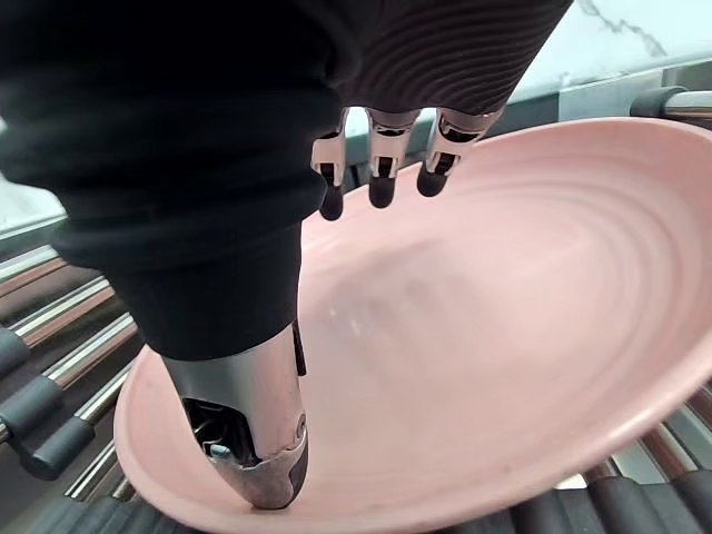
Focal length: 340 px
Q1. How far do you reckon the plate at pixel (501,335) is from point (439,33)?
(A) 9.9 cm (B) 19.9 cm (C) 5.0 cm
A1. (A)

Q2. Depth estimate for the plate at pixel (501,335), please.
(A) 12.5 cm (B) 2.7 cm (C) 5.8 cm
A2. (A)

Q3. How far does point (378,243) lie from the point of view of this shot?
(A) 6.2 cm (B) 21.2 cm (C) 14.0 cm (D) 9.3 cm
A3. (B)

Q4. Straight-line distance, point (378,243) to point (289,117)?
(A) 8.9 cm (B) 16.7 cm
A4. (B)

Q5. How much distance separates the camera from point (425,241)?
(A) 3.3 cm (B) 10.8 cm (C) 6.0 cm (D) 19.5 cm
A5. (D)

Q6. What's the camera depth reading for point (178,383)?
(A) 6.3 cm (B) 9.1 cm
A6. (A)

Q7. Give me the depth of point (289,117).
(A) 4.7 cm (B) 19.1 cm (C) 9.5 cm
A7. (A)

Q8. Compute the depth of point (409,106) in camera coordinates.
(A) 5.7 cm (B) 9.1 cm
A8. (B)

